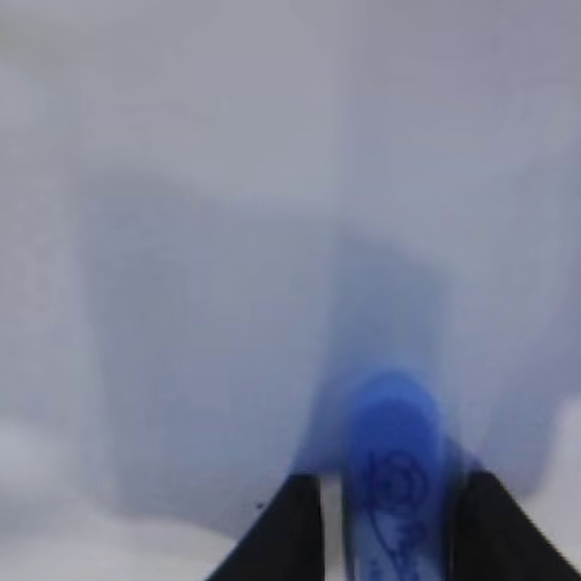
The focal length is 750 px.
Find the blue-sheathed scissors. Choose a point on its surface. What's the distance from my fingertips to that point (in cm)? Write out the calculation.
Where the fingertips would meet: at (384, 496), depth ~ 12.1 cm
Blue-sheathed scissors: at (393, 520), depth ~ 11.0 cm
Forward = object depth - fingertip depth = 11.0 - 12.1 = -1.1 cm
Right of the fingertips ~ 0.1 cm
Down from the fingertips ~ 0.1 cm
Total distance = sqrt(forward**2 + right**2 + down**2) = sqrt((-1.1)**2 + 0.1**2 + 0.1**2) = 1.1 cm
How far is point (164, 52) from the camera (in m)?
0.089
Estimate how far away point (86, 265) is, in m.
0.100
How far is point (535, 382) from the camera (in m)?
0.111
